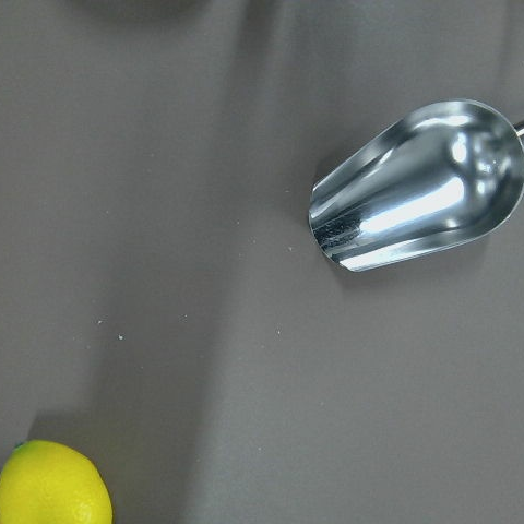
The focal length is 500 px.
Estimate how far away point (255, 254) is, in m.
0.38
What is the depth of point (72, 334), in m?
0.38
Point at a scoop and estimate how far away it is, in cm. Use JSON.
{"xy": [441, 177], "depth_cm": 34.9}
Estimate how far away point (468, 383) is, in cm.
37.2
